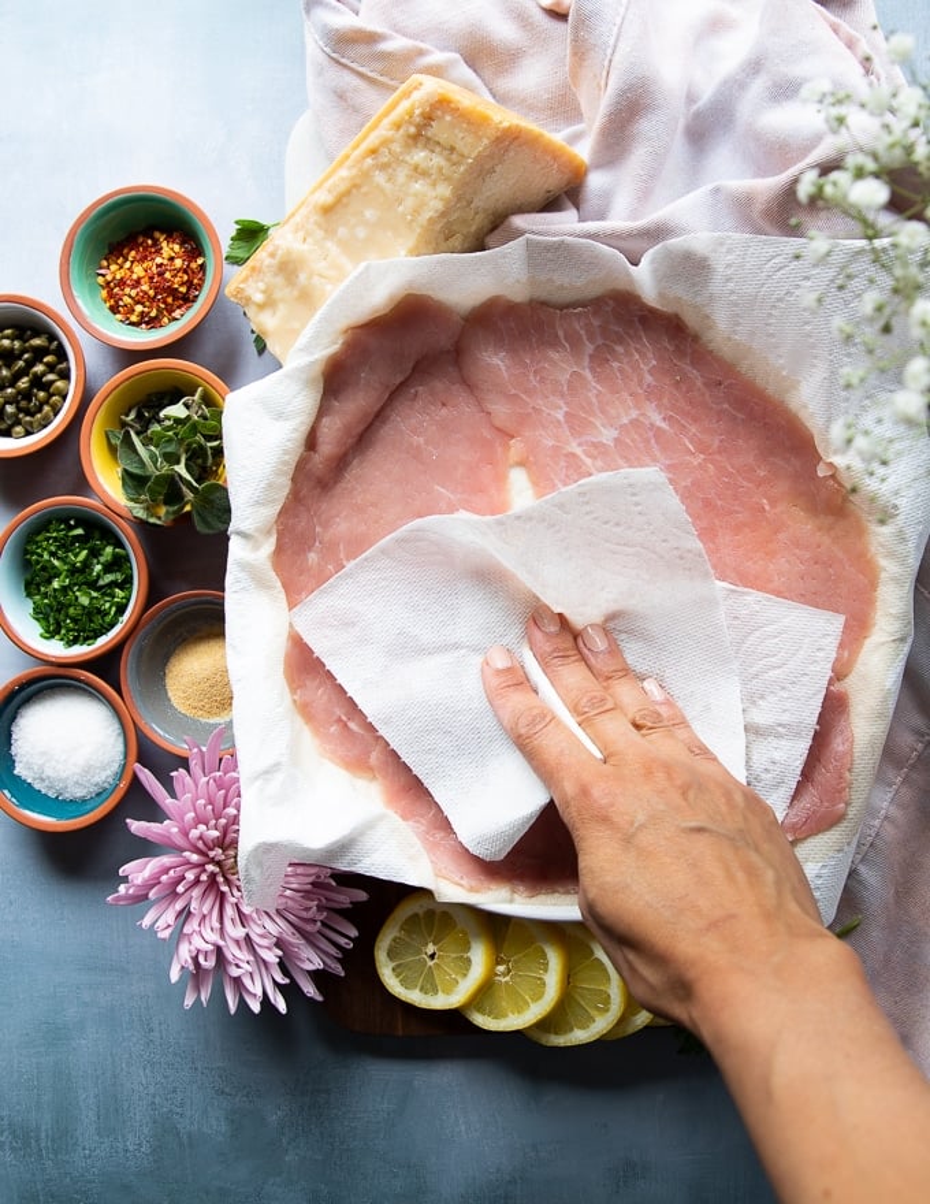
whats closer to the camera the teal glazed bowl seen at (x=114, y=231) or the white paper towel seen at (x=579, y=575)

The white paper towel.

How wide does the small bowl of spices seen at (x=159, y=445) measure? In centimetres, please.

8.7 centimeters.

Looking at the picture, what's the actual width of the teal glazed bowl seen at (x=114, y=231)? In centimetres, please.

8.1 centimeters.

Determine the length of the white paper towel seen at (x=579, y=575). In centimetres, please.

24.0 centimeters.

If you measured the parmesan cheese block with a tape, what would you get along its longest side? In centimetres, please.

15.7 centimeters.

